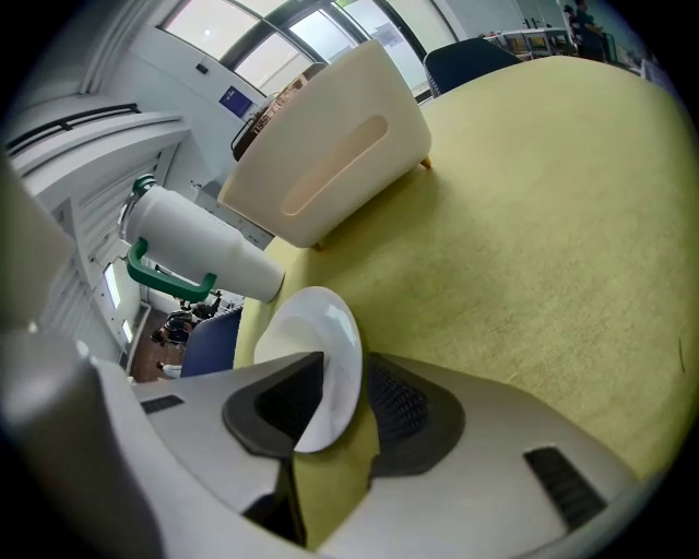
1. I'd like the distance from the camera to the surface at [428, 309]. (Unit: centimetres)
10.0 cm
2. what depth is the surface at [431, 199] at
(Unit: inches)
5.3 in
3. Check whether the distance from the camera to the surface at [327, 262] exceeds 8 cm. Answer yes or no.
Yes
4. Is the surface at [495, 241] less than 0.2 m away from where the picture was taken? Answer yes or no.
Yes
